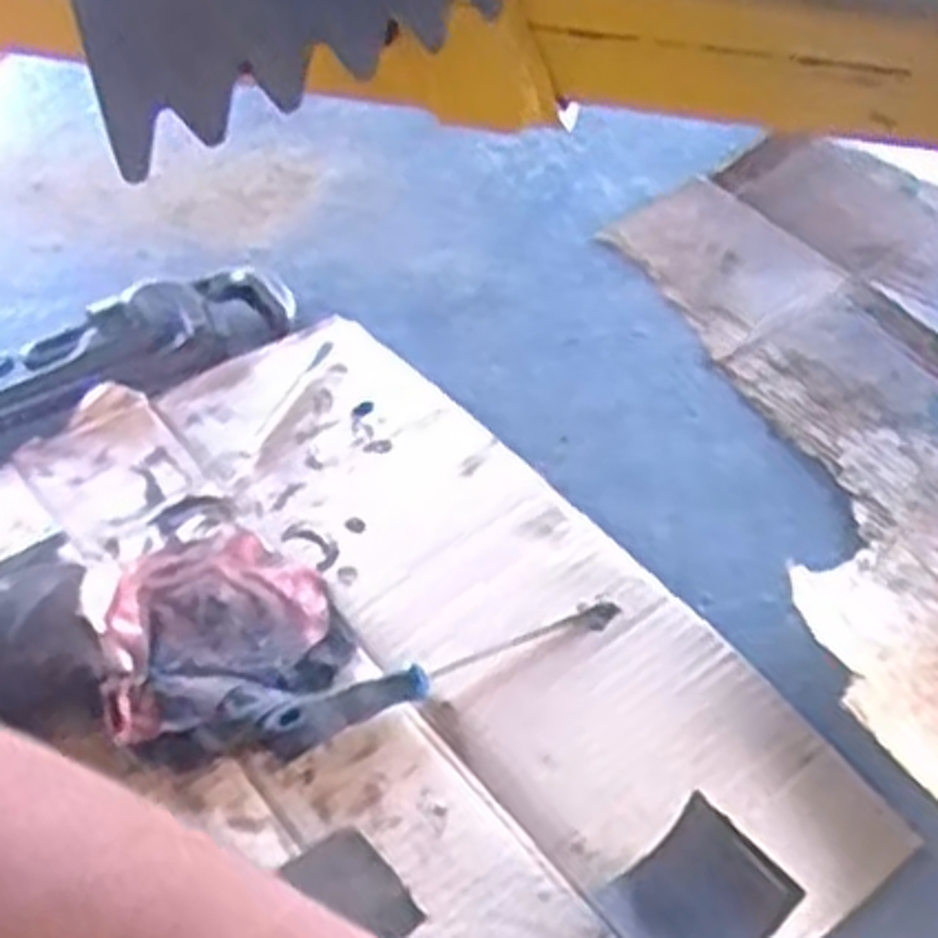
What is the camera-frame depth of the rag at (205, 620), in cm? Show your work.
Edge pixels: (102, 663), (327, 590)
Real size across the line of sight ≈ 14.3 cm
Size in pixels = √((327 − 102)² + (663 − 590)²) = 237 px
Focal length ≈ 1360 px
Distance from the camera = focal length × real size / size in pixels = 1360 × 14.3 / 237 = 82.1 cm
